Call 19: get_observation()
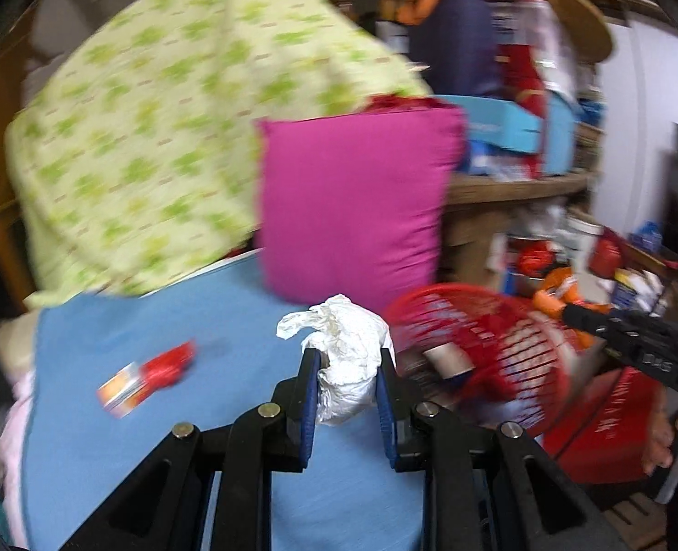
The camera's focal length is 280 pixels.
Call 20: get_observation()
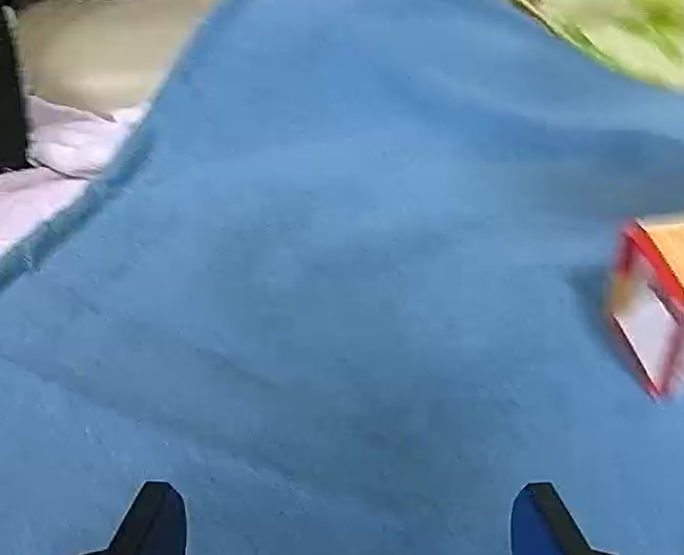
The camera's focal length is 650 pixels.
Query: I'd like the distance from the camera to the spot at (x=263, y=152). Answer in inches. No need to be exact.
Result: 17 inches
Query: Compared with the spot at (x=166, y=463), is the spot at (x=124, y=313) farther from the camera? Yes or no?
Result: yes
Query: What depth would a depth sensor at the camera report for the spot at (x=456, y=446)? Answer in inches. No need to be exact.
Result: 8 inches
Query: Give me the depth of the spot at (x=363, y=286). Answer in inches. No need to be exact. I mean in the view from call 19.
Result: 18 inches
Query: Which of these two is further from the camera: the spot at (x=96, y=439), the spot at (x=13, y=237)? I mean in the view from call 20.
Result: the spot at (x=13, y=237)
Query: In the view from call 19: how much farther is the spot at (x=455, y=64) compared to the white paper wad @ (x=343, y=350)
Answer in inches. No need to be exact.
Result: 16 inches
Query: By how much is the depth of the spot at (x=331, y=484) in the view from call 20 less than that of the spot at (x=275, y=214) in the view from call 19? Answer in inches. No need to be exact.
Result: 12 inches
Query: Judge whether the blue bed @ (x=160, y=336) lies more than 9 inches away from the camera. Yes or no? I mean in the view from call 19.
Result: yes
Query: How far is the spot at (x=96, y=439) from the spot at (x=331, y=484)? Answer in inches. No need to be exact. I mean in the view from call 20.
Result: 4 inches
